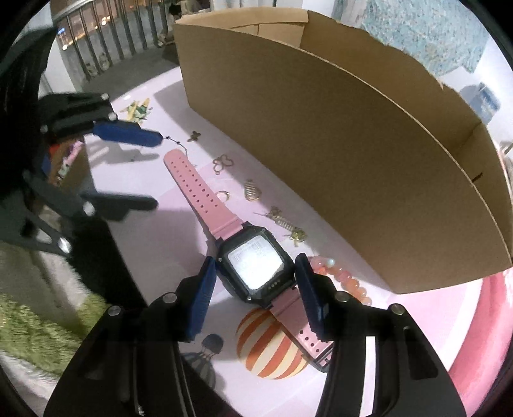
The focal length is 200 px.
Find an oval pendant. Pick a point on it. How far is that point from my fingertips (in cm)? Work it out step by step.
Where the fingertips would meet: pixel (255, 266), depth ~ 12.9 cm
Oval pendant: pixel (252, 191), depth ~ 17.2 cm
Ahead = object depth - fingertip depth = 17.2 - 12.9 = 4.3 cm
Right of the fingertips ~ -0.2 cm
Down from the fingertips ~ -5.4 cm
Total distance = sqrt(ahead**2 + right**2 + down**2) = sqrt(4.3**2 + (-0.2)**2 + (-5.4)**2) = 6.9 cm
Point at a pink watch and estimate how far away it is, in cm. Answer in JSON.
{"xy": [255, 266], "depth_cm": 12.4}
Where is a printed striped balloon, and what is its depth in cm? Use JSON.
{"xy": [269, 346], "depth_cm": 12.1}
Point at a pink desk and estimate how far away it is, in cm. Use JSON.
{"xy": [144, 180], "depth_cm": 17.6}
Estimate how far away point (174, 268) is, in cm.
14.4
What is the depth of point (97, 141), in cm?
19.9
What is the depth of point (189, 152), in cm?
18.9
